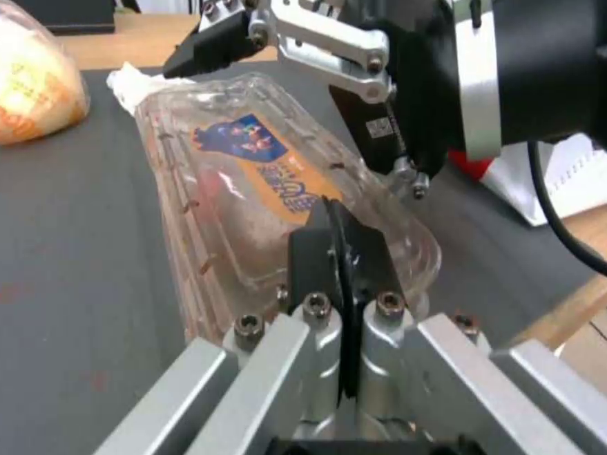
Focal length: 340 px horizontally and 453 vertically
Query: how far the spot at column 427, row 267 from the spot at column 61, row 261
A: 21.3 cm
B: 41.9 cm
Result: A
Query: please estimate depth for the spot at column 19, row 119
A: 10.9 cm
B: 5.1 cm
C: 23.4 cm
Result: C
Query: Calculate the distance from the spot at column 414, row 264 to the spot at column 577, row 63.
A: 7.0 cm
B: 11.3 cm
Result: B
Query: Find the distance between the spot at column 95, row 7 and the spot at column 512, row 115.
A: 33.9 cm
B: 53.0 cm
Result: B
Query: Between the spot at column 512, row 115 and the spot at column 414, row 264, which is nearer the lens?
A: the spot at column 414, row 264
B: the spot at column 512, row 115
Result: B
